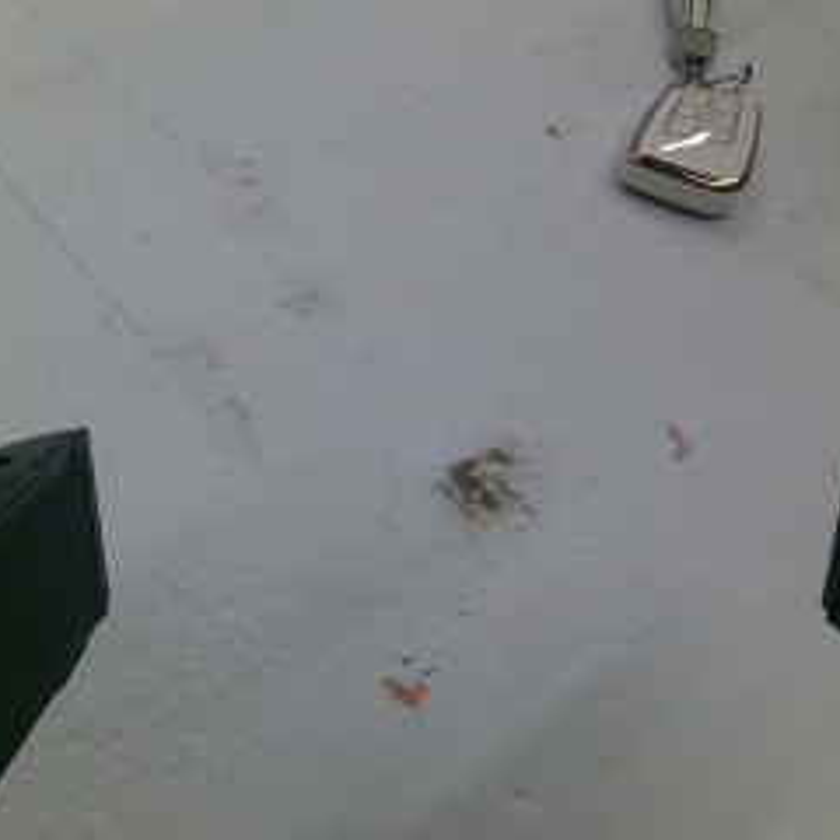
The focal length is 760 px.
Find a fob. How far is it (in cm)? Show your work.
Location: (691, 155)
Edges: (650, 119), (750, 169)
Span in the image = √((750 - 650)² + (169 - 119)²) = 112 px
Physical span ≈ 3.8 cm
Distance from the camera = focal length × physical span / span in the image = 760 × 3.8 / 112 = 25.8 cm
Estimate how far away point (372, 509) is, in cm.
17.8
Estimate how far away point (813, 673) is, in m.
0.167
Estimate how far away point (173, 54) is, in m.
0.284
